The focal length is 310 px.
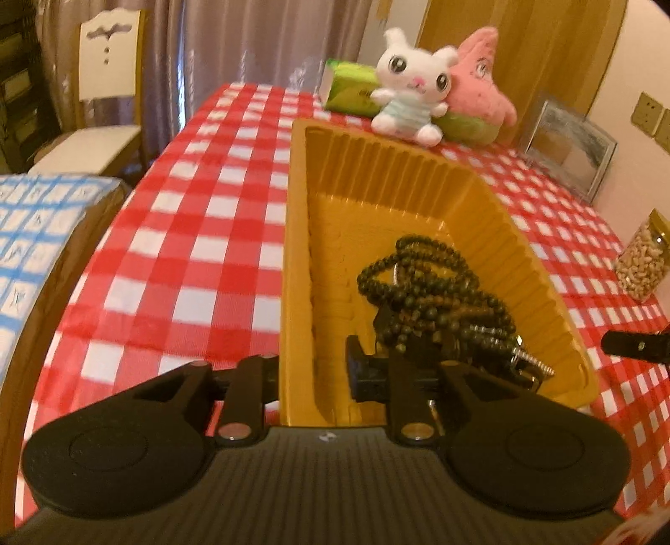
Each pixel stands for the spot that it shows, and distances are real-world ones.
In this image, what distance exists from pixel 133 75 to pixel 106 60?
0.544ft

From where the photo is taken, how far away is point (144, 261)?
0.680 ft

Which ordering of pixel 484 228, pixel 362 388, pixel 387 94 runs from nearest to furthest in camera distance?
pixel 362 388
pixel 484 228
pixel 387 94

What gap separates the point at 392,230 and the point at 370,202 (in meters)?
0.038

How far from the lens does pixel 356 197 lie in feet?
0.999

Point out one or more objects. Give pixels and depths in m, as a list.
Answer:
- gold plastic tray (295, 210): 0.175 m
- green tissue box (350, 92): 0.453 m
- chair (105, 84): 0.875 m
- red-checked tablecloth (201, 235): 0.238 m

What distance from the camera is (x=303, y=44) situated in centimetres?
110.7

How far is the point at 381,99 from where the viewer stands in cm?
41.9

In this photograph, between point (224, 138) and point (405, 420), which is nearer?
point (405, 420)

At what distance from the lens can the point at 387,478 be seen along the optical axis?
0.046m

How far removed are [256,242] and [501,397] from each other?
0.693 feet

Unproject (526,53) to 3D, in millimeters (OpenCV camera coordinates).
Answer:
(422, -447, 443)

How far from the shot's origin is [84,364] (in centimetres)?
14.3

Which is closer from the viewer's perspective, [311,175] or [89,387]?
[89,387]

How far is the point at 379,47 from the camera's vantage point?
29.91 inches

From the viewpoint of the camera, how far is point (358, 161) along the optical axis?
11.20 inches

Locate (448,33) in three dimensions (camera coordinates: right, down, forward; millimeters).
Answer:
(231, -440, 441)

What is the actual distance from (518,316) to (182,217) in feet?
0.958
